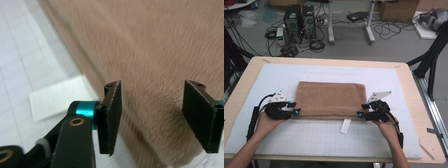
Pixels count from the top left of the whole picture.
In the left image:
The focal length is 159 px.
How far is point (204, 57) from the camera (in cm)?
15.4
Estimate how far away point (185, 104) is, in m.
0.099
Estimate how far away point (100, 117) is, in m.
0.073
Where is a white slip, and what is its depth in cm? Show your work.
Location: (58, 96)
Edges: (30, 109), (91, 87)
Size in pixels = sqrt((91 - 30)^2 + (109 - 87)^2) = 65 px
Real size: about 6.1 cm
Distance from the camera = focal length * real size / size in pixels = 159 * 6.1 / 65 = 14.9 cm
